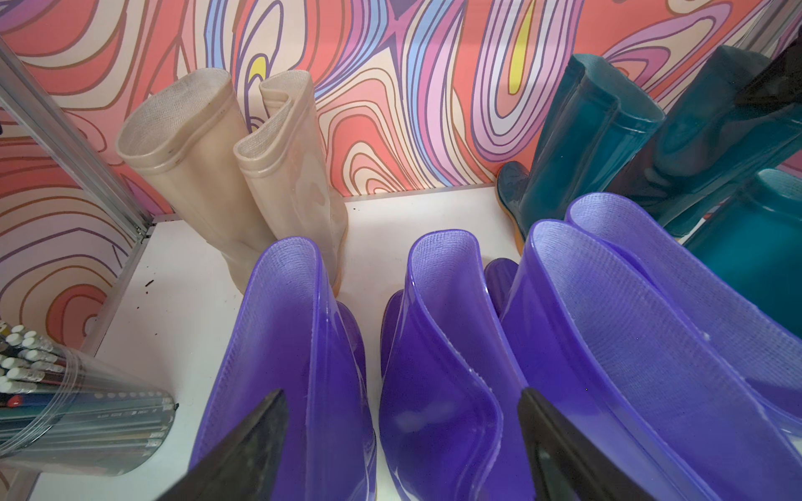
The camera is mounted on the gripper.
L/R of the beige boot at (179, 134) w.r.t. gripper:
Left
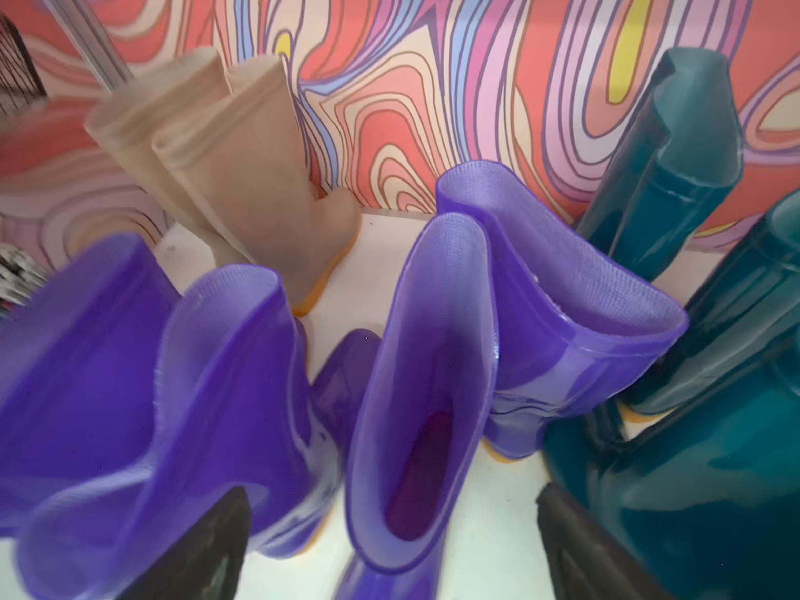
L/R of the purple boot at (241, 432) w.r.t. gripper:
Left
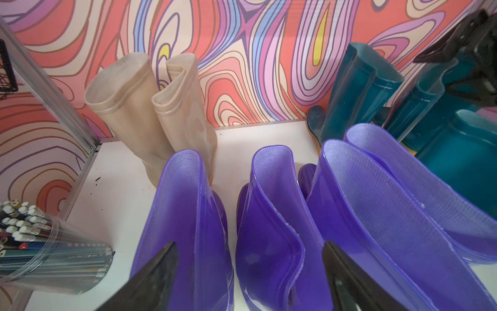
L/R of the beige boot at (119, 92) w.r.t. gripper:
Left
